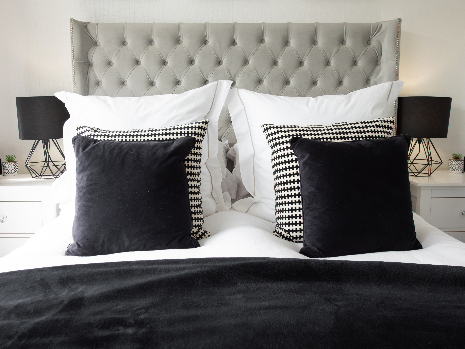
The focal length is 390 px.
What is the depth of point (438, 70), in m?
2.28
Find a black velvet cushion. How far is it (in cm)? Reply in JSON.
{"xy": [131, 196], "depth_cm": 128.3}
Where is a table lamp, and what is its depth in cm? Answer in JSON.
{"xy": [42, 130], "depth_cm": 198.1}
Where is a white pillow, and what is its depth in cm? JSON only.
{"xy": [149, 118], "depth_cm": 168.8}
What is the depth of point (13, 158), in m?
2.20
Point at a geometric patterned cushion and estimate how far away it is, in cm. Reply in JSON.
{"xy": [189, 160], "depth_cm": 148.2}
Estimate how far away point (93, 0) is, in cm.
219.5
